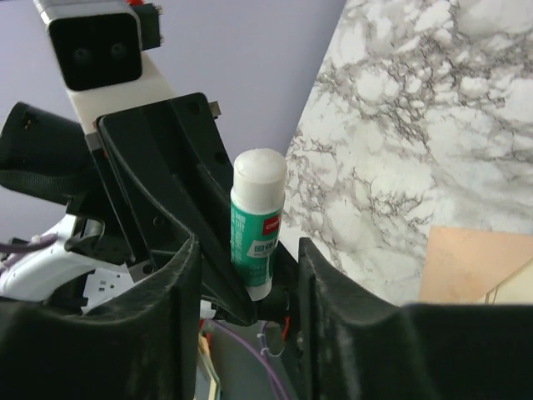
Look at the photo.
Question: What's the remaining forward stroke to the envelope at pixel (472, 266)?
A. 11.3 centimeters B. 7.8 centimeters
Answer: B. 7.8 centimeters

Question: Sideways adjustment for the glue stick at pixel (260, 175)?
Answer: 0.3 centimeters right

Question: How far apart sideways are the gripper tips and the envelope at pixel (472, 266), and in what direction?
A. 21.1 centimeters right B. 21.1 centimeters left
Answer: A. 21.1 centimeters right

